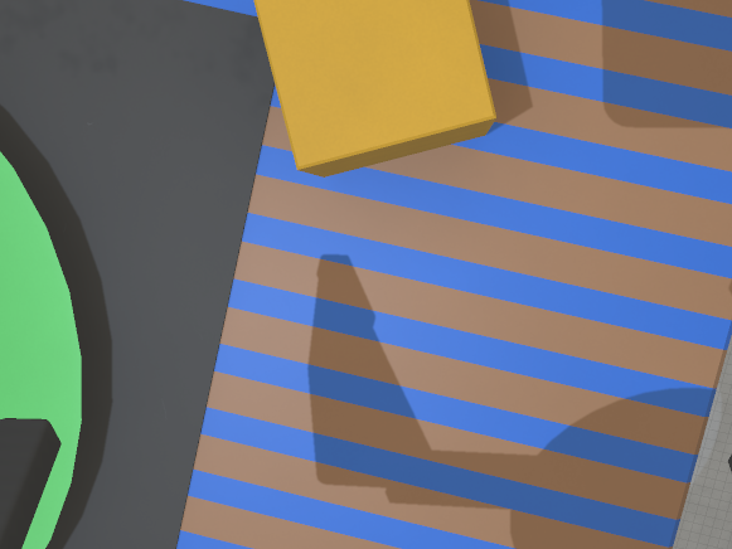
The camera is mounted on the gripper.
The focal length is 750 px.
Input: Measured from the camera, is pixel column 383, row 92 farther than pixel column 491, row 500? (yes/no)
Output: No
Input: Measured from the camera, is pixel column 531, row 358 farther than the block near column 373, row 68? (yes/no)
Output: Yes
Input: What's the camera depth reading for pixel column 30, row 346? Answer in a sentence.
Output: The distance between the camera and pixel column 30, row 346 comes out to 228 millimeters.
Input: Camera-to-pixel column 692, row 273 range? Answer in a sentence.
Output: In this image, the depth of pixel column 692, row 273 is roughly 220 millimeters.
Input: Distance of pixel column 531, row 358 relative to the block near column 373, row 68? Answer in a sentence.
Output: A straight line from the block near column 373, row 68 to pixel column 531, row 358 would be 100 millimeters long.
